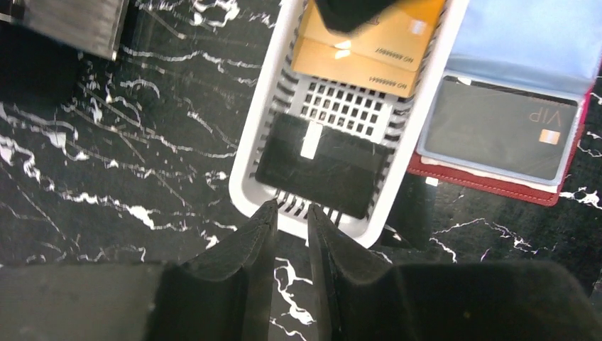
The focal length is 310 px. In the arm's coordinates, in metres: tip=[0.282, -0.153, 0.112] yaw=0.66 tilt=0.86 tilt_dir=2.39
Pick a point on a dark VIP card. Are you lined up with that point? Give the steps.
Dark VIP card: pixel (498, 131)
Going straight down, the gripper lands at: (310, 194)
Offset right in the picture ~ 0.128 m
Offset up in the picture ~ 0.045 m
Picture right, in the arm's axes = (cos(yaw), sin(yaw)) = (cos(0.66), sin(0.66)) = (0.790, 0.613)
Picture up, in the arm's axes = (-sin(yaw), cos(yaw)) = (-0.613, 0.790)
Move = offset right * picture right + offset up * picture up = 0.128 * (0.790, 0.613) + 0.045 * (-0.613, 0.790) = (0.074, 0.114) m
Goal = tip + move = (0.282, -0.153) + (0.074, 0.114) = (0.356, -0.039) m
Distance to move = sqrt(0.074**2 + 0.114**2) = 0.136 m
Lined up (within 0.02 m)? 0.136 >= 0.02, so no
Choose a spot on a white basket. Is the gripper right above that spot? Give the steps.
White basket: pixel (373, 115)
Going straight down, the gripper lands at: (310, 194)
Offset right in the picture ~ 0.045 m
Offset up in the picture ~ 0.060 m
Picture right, in the arm's axes = (cos(yaw), sin(yaw)) = (cos(0.66), sin(0.66)) = (0.790, 0.613)
Picture up, in the arm's axes = (-sin(yaw), cos(yaw)) = (-0.613, 0.790)
Move = offset right * picture right + offset up * picture up = 0.045 * (0.790, 0.613) + 0.060 * (-0.613, 0.790) = (-0.001, 0.075) m
Goal = tip + move = (0.282, -0.153) + (-0.001, 0.075) = (0.281, -0.078) m
Distance to move = sqrt((-0.001)**2 + 0.075**2) = 0.075 m
Lined up (within 0.02 m)? 0.075 >= 0.02, so no
